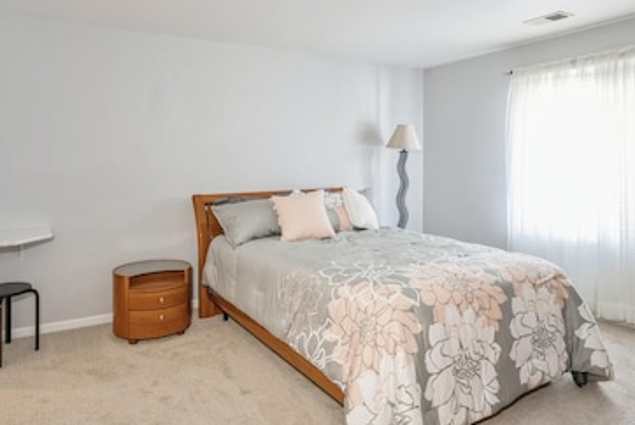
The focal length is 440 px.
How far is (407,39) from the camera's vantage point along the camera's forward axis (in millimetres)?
4109

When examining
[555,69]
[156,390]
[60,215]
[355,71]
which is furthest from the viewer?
[355,71]

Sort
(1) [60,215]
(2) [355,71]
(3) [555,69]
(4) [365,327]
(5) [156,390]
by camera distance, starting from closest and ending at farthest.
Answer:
(4) [365,327] < (5) [156,390] < (1) [60,215] < (3) [555,69] < (2) [355,71]

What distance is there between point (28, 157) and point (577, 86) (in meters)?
4.69

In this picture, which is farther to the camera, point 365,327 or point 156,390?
point 156,390

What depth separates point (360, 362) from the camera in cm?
220

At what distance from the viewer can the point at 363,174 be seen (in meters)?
5.17

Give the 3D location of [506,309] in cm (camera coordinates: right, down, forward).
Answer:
(100, 51, 262)

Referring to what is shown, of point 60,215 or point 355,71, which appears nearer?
point 60,215

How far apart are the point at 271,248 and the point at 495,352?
1580 millimetres

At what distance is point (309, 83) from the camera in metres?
4.60

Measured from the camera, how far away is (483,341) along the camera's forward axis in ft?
8.15

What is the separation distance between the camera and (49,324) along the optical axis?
3.40m

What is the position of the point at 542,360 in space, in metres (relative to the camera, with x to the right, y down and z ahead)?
(1.24, 0.80, 2.75)

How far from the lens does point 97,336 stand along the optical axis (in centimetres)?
340

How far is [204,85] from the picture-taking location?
3.90 meters

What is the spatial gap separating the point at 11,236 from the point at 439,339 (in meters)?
2.87

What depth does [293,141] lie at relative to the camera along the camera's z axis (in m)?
4.56

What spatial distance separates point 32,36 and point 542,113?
455 cm

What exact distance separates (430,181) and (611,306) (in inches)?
87.1

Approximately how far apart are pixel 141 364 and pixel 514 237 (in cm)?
367

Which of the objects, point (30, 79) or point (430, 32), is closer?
point (30, 79)

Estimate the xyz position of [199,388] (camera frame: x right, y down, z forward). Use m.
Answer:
(-0.74, 1.05, 2.74)
